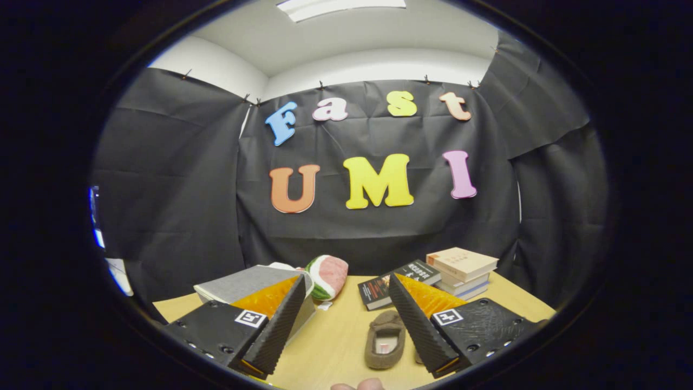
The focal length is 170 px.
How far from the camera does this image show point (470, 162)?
79.2cm

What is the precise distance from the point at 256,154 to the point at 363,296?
43.54 inches

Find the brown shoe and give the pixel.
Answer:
(385, 340)

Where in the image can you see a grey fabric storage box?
(246, 285)

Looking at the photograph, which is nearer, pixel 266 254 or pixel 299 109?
pixel 266 254

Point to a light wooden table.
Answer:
(335, 346)

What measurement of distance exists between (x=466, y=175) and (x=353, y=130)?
27.72 inches

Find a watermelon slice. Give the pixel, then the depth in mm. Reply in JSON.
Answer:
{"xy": [327, 277], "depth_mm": 530}

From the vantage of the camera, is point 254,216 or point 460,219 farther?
point 254,216

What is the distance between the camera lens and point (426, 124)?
874 millimetres

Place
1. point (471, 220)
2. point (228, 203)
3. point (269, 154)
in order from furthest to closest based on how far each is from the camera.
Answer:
point (269, 154) > point (228, 203) > point (471, 220)

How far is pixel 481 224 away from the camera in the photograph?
0.753m

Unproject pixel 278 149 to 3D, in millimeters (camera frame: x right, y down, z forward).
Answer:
(-481, -367, 1028)

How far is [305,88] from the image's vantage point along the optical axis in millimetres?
1173

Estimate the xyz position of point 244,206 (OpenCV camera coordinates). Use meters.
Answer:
(-0.666, 0.061, 0.943)

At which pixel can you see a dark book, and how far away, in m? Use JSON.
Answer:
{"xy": [377, 290], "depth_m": 0.493}

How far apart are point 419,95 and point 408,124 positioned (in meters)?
0.321

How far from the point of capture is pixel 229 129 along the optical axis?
0.931 meters

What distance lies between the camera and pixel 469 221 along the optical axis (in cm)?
77.9

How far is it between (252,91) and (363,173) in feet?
4.937

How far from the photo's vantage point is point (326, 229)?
2.913ft

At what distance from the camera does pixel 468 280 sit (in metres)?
0.363
